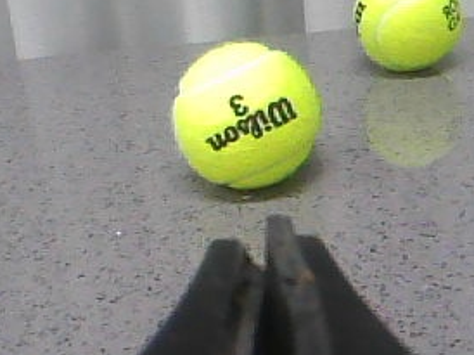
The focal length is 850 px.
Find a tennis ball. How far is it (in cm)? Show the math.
Position in the image: (246, 113)
Edge pixels: (173, 115), (320, 115)
Apparent size = 320 - 173 = 147 px
Actual size ≈ 6.7 cm
Distance = focal length · actual size / apparent size = 850 · 6.7 / 147 = 38.7 cm
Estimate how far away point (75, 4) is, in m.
0.677
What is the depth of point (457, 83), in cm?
51.6
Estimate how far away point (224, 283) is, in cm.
10.5
